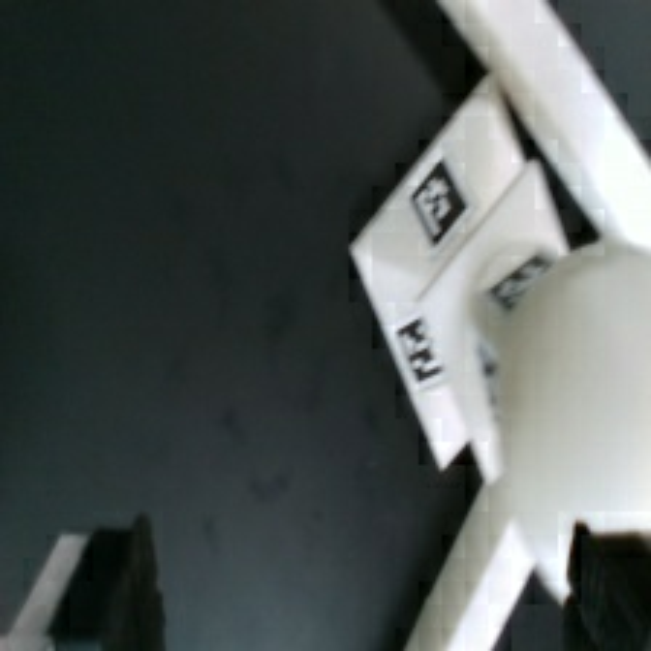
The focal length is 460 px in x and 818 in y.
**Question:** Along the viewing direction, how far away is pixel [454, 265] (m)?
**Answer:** 0.183 m

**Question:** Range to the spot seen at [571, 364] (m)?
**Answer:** 0.125 m

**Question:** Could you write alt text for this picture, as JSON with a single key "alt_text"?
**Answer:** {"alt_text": "Blurry robot-gripper view of a dark surface with white angular pieces, a large rounded white object and white bars on the right."}

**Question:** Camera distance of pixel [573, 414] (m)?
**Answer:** 0.123 m

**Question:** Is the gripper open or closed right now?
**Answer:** The gripper is open, with its two dark fingertips far apart.

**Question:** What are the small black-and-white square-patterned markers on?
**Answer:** On the white angular pieces

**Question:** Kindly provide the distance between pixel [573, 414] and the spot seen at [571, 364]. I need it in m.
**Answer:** 0.008 m

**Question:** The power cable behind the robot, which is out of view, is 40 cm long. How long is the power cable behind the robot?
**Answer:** The power cable is 40 cm long.

